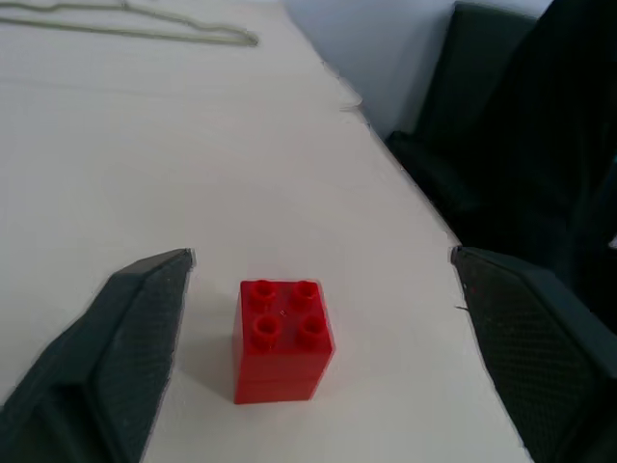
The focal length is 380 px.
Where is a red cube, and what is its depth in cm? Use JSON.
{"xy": [283, 344], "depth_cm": 13.1}
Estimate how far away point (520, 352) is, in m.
0.073
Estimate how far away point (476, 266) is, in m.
0.091
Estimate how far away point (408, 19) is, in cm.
81.8
